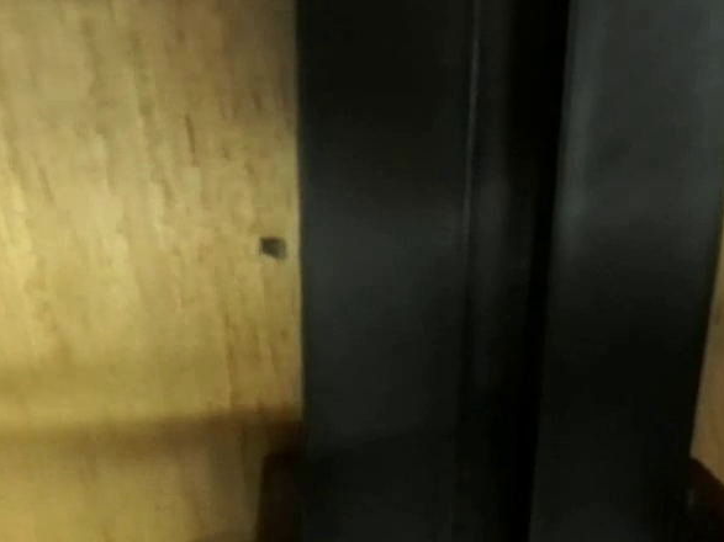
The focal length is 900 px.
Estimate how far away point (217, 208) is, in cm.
15.1
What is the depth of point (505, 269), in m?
0.146
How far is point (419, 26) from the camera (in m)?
0.123
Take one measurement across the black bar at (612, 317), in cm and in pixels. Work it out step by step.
Actual span ~ 2.5 cm
Edges: (546, 312), (705, 325)
Apparent span = sqrt((705 - 546)**2 + (325 - 312)**2) = 160 px
